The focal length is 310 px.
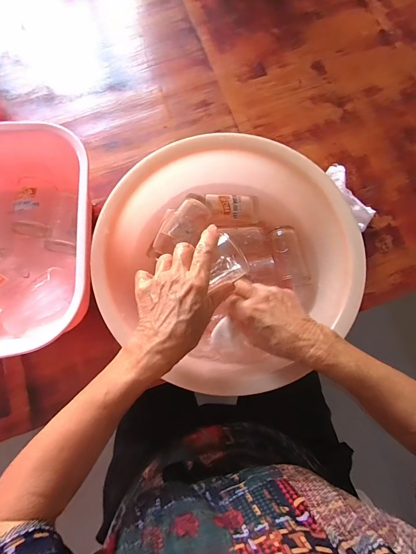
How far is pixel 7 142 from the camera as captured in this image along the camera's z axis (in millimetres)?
449

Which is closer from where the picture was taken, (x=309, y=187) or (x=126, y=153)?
(x=309, y=187)

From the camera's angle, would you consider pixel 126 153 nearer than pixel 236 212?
No

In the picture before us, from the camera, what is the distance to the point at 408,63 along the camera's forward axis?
21.41 inches

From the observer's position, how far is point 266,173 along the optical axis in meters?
0.444

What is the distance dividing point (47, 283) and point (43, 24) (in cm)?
53.1

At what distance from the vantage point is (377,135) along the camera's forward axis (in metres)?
0.552

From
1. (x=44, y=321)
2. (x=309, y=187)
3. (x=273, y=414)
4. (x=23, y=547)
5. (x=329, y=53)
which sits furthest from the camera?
(x=329, y=53)

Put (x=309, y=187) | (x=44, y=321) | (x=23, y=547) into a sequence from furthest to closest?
(x=44, y=321) > (x=309, y=187) > (x=23, y=547)

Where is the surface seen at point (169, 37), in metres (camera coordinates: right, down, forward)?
(-0.072, -0.452, 0.590)

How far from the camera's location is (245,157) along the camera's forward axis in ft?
1.433

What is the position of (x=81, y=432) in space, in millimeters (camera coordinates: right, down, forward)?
(-107, 132, 265)

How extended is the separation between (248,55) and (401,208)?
39.7cm

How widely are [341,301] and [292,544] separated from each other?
0.246 meters

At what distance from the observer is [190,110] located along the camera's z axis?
560 millimetres

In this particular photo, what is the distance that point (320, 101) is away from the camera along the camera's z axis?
1.847 feet

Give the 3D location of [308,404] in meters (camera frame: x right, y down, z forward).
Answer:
(0.171, 0.217, 0.533)

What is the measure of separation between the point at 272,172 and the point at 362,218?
0.552 feet

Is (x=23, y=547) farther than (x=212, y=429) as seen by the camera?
No

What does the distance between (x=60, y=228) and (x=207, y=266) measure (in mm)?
282

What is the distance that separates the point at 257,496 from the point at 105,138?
56.0cm

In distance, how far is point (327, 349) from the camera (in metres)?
0.311

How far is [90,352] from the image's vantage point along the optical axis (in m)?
0.455
